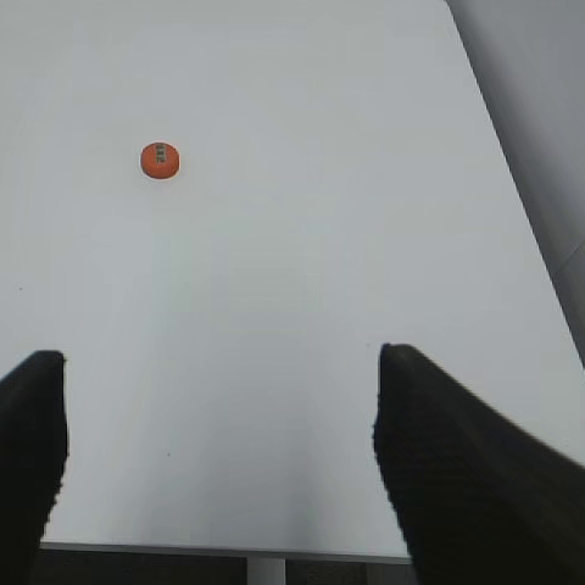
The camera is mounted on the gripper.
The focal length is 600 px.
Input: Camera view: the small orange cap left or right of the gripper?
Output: left
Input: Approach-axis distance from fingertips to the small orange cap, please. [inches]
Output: 13.4 inches
